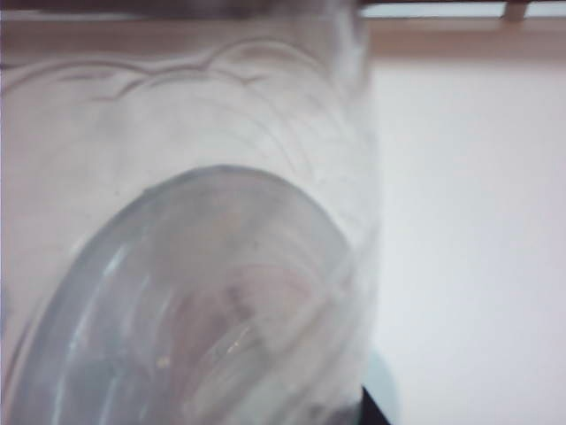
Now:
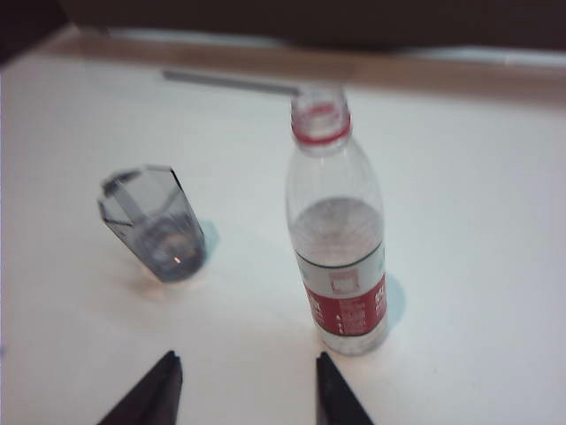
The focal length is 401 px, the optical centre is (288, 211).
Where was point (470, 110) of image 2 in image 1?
[393, 78]
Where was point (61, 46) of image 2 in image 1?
out of view
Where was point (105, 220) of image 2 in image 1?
out of view
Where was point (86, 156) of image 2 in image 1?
out of view
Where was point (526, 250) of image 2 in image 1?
[520, 276]
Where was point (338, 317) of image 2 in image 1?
out of view
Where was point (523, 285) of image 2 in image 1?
[534, 341]
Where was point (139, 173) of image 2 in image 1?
out of view
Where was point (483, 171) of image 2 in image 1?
[428, 158]
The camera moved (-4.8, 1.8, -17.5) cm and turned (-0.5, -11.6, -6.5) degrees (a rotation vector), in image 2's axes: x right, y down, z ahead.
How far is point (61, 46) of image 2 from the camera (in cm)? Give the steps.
Same point in image 1: out of view, so can't triangulate
Depth ≈ 102.5 cm
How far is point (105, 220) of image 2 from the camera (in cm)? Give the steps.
Same point in image 1: out of view, so can't triangulate
Depth ≈ 37.4 cm
